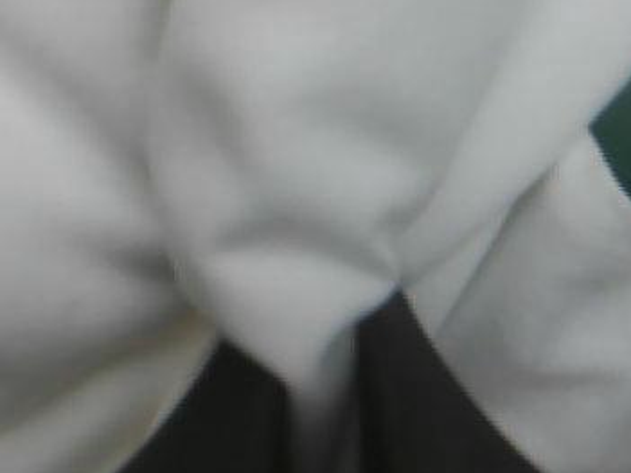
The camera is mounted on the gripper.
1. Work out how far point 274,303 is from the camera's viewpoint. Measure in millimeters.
110
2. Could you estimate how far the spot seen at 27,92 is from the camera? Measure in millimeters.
116
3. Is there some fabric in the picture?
Yes, there is.
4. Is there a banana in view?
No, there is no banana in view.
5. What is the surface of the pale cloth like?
Creased with soft folds
